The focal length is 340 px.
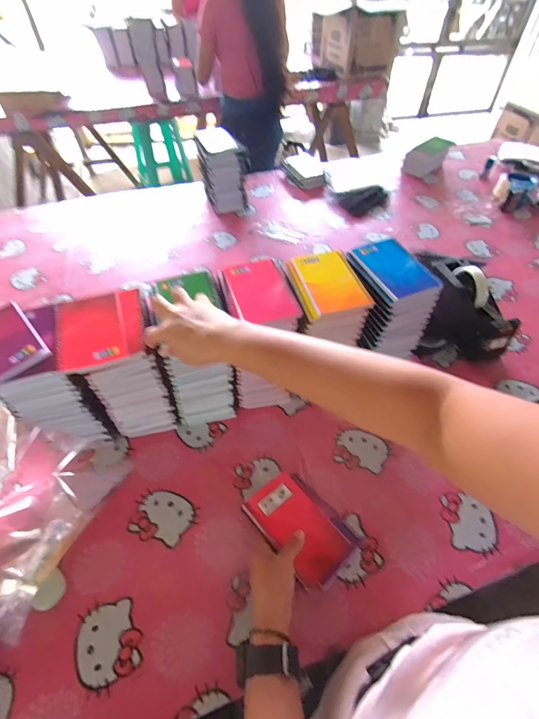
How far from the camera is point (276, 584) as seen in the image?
0.39 metres

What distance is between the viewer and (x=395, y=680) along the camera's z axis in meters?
0.27

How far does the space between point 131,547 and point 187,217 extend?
0.89 meters

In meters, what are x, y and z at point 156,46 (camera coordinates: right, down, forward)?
(-0.523, -1.450, 1.579)

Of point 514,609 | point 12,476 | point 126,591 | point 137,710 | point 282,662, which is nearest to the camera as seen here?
point 282,662

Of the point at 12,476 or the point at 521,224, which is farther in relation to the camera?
the point at 521,224

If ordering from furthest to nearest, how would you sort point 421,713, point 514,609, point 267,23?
point 267,23 → point 514,609 → point 421,713

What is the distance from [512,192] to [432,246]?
0.31 metres

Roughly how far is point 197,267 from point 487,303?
2.080ft

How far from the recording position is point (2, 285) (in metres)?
0.81

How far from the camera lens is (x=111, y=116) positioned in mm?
1765

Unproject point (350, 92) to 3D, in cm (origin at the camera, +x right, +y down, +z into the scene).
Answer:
(46.9, -154.2, 196.9)

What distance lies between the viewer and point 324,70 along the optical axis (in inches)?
70.44

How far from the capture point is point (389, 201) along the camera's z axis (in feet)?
3.37

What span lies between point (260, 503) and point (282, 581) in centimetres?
10.3

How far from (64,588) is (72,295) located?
23.26 inches

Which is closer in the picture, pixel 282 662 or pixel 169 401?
pixel 282 662

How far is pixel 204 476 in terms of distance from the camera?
53.1cm

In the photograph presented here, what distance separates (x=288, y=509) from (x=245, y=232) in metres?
0.73

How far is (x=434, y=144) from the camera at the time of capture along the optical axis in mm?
1194

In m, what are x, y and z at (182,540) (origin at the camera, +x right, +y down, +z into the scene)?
(-0.122, 0.253, 0.476)

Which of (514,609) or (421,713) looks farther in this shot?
(514,609)

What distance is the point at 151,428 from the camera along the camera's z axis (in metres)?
0.56
